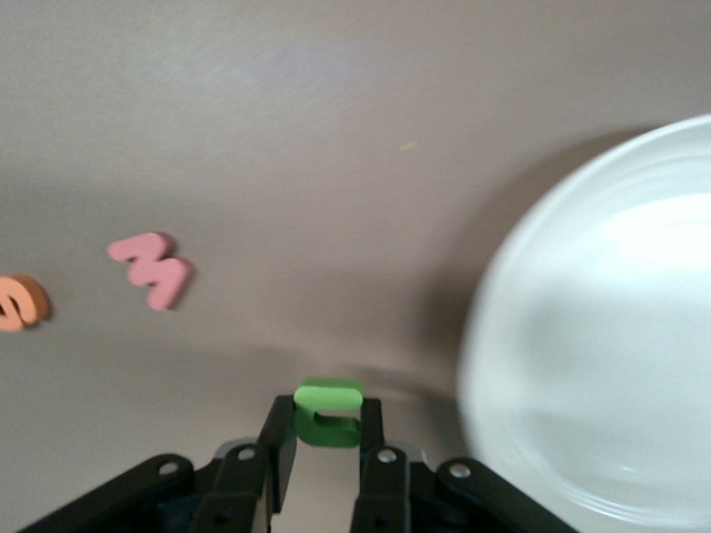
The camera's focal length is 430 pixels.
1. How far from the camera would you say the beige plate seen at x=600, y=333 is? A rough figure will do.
19 centimeters
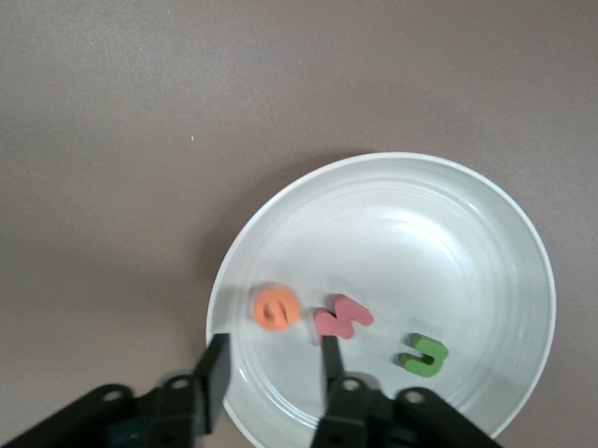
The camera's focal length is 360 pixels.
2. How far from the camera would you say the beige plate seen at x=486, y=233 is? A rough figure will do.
21 centimeters
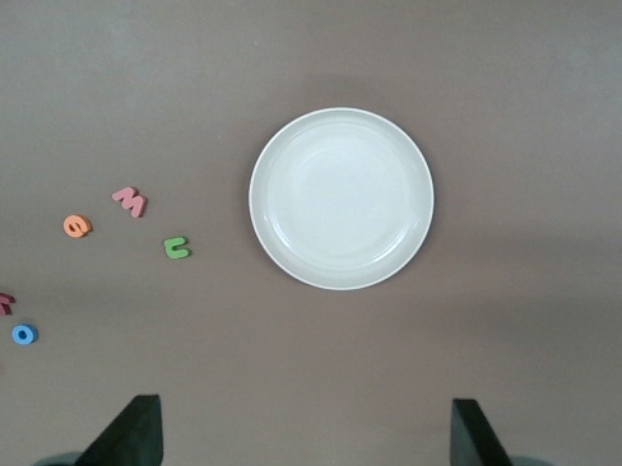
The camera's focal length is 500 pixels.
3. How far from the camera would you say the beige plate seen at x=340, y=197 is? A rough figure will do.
55 centimeters
